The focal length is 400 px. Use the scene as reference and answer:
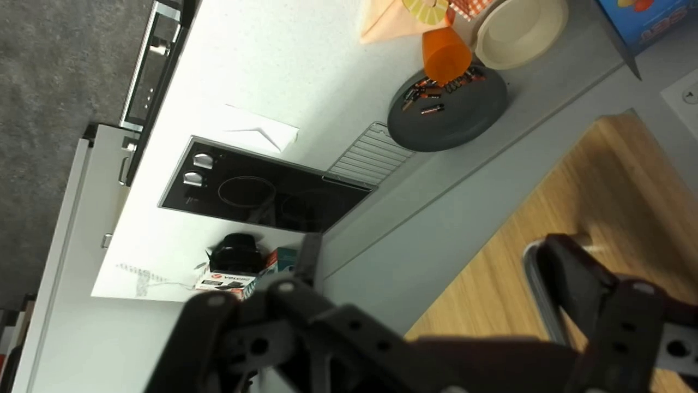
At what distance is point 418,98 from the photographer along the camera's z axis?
830mm

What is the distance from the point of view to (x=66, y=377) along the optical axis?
132.9 centimetres

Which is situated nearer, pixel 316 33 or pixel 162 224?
pixel 316 33

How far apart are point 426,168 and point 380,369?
3.253 ft

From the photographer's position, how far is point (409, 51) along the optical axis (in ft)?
2.421

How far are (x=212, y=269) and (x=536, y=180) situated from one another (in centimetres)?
97.9

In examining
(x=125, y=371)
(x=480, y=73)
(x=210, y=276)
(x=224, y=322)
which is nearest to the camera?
(x=224, y=322)

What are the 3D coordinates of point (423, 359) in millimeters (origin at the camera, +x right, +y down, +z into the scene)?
(14, 32, 78)

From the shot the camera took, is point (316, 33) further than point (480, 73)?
No

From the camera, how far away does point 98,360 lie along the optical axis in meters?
1.397

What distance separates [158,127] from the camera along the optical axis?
81.3 centimetres

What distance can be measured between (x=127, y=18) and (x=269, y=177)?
42.16 inches

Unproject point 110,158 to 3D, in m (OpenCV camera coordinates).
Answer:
(-1.121, -0.183, 1.873)

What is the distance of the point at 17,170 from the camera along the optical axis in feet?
7.104

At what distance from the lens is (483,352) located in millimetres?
92

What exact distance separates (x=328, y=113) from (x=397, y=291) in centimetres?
50.3

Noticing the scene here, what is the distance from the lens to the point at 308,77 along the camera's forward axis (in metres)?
0.756

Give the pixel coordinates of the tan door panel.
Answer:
[491, 273]
